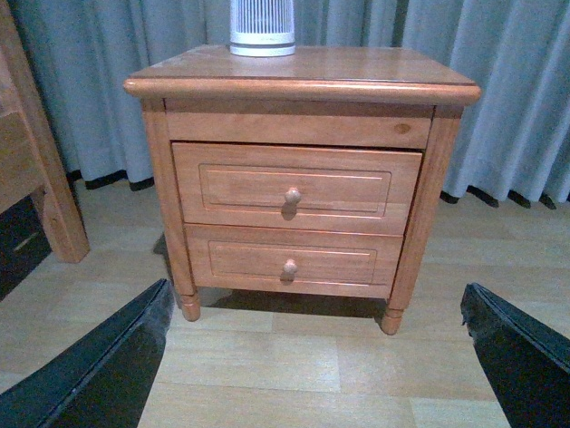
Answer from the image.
depth check: the knob at (293, 195) vs the surface at (562, 217), which is farther -> The surface at (562, 217), I'd say.
which is deeper the surface at (221, 179) or the surface at (558, 14) -> That's the surface at (558, 14).
Compare the depth of the surface at (476, 179) and the surface at (111, 368). Which is farther? -> That would be the surface at (476, 179).
